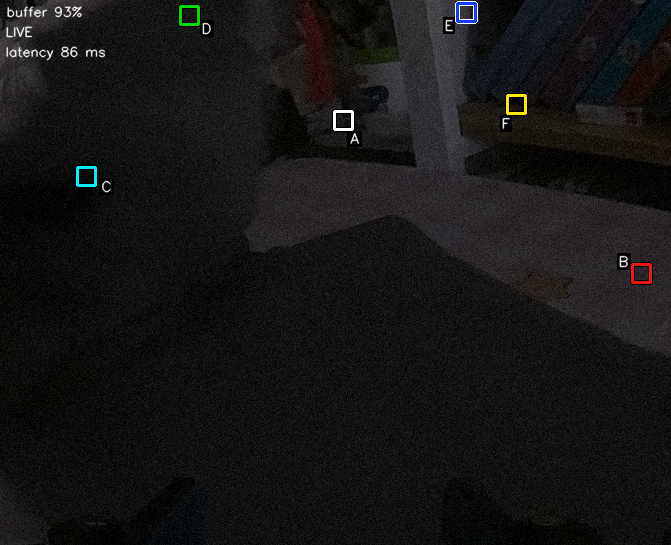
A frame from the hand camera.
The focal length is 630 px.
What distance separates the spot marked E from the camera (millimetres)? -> 555
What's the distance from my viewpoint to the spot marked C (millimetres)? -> 218
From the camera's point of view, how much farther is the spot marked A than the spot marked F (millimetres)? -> 178
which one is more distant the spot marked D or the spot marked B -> spot marked B
